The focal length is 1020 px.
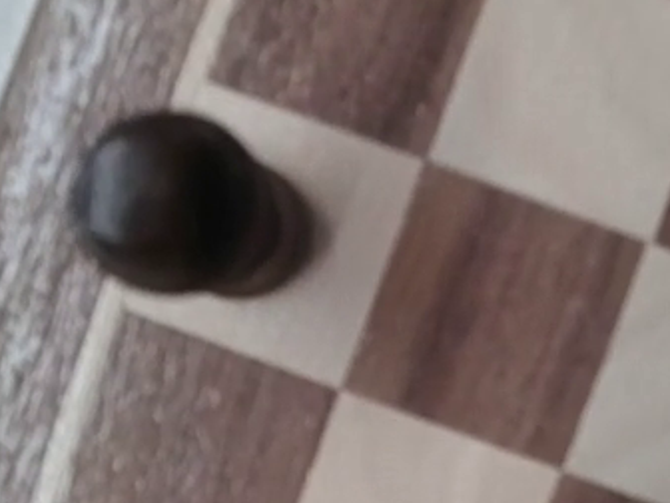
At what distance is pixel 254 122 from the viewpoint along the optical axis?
128mm

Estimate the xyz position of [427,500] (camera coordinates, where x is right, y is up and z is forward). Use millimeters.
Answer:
(12, -31, 125)

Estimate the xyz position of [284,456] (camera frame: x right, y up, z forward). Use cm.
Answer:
(-0.6, -2.6, 12.6)

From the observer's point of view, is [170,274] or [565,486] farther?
[565,486]

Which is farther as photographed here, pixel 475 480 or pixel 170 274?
pixel 475 480

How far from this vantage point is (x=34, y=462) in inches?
5.07

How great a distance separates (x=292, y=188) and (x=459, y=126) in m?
0.022

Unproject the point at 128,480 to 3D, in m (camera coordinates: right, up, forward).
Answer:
(-0.027, -0.029, 0.128)

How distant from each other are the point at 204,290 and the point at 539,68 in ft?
0.199

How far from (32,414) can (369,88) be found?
60 mm

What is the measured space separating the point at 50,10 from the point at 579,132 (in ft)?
0.231

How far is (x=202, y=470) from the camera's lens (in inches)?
5.01

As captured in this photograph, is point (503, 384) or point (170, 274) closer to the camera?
point (170, 274)

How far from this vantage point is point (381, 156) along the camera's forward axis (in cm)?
12.7

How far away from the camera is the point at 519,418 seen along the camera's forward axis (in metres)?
0.124

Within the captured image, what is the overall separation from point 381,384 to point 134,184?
0.197ft

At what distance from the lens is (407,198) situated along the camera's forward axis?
126 mm

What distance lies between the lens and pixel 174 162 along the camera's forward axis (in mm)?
74

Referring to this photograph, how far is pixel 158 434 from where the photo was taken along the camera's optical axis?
0.419ft

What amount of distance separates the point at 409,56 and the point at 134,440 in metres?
0.060

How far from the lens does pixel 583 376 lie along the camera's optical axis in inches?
4.88
